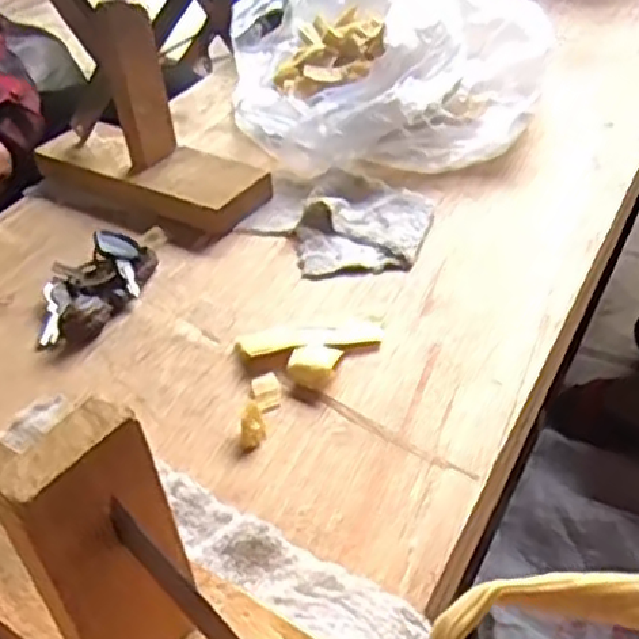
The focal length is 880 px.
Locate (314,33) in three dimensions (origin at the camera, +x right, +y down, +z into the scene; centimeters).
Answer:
(-0.5, -26.3, 79.9)

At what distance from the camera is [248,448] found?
41.5cm

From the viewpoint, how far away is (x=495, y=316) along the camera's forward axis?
1.592 ft

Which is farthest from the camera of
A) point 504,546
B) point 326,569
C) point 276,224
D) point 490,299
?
point 504,546

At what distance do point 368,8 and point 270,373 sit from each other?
461mm

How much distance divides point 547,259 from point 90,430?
0.346 m

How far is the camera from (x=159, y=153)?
61.3 centimetres

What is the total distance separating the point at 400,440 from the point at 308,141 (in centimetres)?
28.2

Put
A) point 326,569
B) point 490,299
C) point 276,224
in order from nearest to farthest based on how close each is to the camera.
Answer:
point 326,569, point 490,299, point 276,224

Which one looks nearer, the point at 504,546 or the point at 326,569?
the point at 326,569

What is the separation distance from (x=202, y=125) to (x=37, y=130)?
203mm

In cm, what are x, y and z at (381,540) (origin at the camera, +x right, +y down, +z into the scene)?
(2.6, 9.2, 36.7)

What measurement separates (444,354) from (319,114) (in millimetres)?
230

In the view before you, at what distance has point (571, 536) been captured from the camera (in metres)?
0.874

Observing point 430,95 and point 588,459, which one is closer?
point 430,95

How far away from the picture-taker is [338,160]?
0.614m

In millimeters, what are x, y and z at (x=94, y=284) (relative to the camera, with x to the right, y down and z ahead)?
(-133, -21, 522)

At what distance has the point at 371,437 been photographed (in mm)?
414

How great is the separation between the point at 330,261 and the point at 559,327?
14.5 cm

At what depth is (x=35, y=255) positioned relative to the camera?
0.577m

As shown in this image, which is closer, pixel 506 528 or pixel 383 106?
pixel 383 106

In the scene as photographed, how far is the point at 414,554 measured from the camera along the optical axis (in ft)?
1.183

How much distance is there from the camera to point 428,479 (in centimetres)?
39.1
